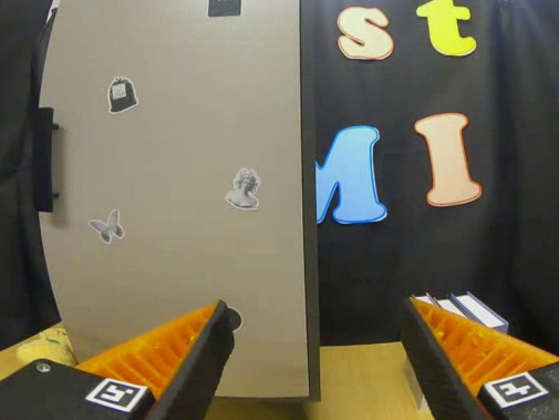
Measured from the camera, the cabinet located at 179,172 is 39.9 cm away.
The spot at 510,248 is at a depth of 89.0 cm.
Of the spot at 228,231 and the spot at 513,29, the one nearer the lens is the spot at 228,231.
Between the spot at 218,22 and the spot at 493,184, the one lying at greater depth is the spot at 493,184.
